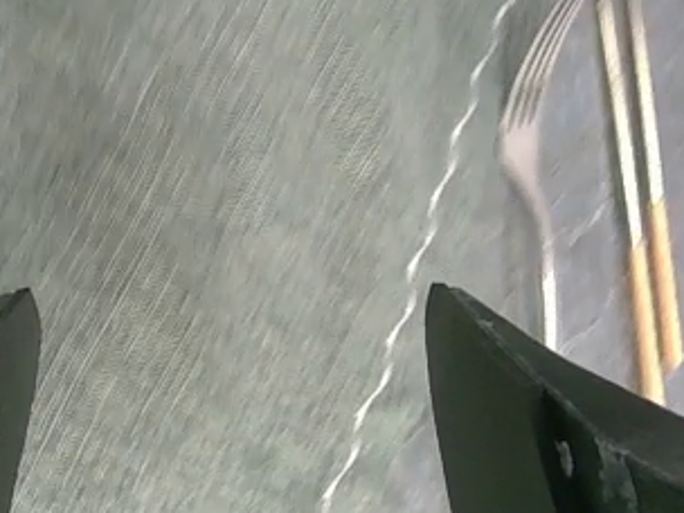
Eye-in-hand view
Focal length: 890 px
What distance separates the spot at <570, 199> from the camera?

about 13.4 inches

What is the distance between the camera and the spot at <552, 109>?

about 12.8 inches

what is distance of the spot at <388, 286> to the camera

about 10.1 inches

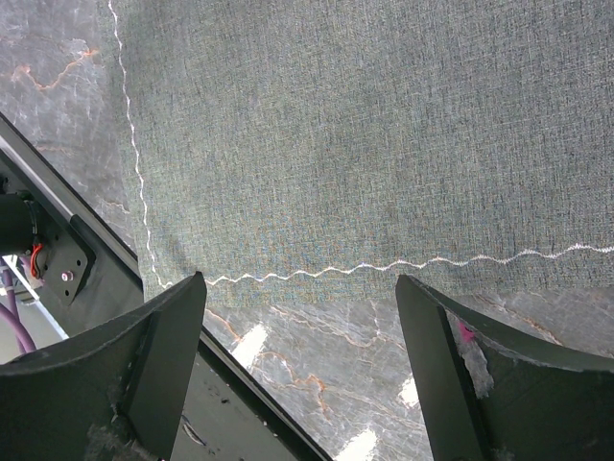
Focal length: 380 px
What distance separates the spot at <286, 425> from the camera?

about 11.3 inches

What is the distance between the camera and the spot at <269, 33>?

about 9.9 inches

what is distance of the spot at <248, 338> to the camera

about 11.4 inches

